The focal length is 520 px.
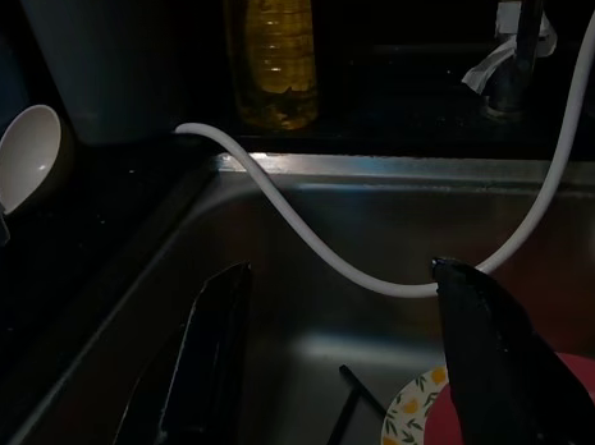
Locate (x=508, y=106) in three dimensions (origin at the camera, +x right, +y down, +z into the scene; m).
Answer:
(0.177, -0.097, 0.428)

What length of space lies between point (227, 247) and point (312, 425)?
17.9cm

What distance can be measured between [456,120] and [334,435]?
29.5 cm

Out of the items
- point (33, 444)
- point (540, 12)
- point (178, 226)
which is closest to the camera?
point (33, 444)

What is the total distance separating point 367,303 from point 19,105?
408mm

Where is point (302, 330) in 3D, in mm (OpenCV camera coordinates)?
(5, 107, 524)

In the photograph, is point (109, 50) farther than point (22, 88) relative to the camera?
No

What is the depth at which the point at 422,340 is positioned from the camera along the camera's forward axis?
0.51 meters

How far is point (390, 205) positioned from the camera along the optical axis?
0.44 meters

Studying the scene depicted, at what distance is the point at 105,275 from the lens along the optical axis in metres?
0.34

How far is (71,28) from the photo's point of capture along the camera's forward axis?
0.41 m

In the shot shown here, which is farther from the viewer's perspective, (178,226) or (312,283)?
(312,283)

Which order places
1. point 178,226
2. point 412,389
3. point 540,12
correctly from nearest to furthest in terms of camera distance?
point 540,12 → point 178,226 → point 412,389

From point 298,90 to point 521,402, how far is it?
16.38 inches

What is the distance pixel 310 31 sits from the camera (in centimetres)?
43.3

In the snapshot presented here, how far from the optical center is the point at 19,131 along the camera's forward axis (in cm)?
39.8

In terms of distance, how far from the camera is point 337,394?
494mm

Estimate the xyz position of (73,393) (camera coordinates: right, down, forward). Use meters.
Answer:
(-0.126, 0.096, 0.296)

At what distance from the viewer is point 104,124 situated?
0.45 meters

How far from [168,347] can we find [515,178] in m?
0.39

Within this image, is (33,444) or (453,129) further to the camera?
(453,129)

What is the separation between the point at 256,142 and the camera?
46.7cm

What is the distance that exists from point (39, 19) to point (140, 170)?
14.6 centimetres
